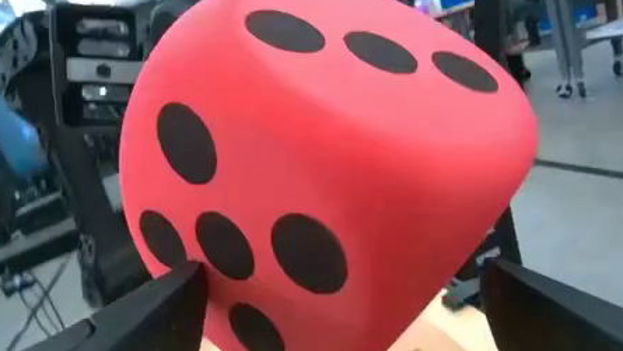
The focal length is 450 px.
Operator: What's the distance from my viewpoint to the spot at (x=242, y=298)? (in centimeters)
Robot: 10.1 cm
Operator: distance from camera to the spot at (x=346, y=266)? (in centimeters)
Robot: 8.2 cm
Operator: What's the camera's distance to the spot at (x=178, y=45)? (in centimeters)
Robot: 9.2 cm
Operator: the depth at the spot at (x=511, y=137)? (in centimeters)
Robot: 8.5 cm
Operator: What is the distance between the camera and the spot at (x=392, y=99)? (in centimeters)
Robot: 8.3 cm
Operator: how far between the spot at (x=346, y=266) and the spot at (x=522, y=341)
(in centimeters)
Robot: 4.0 cm
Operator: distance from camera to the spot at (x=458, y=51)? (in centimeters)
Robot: 10.6 cm
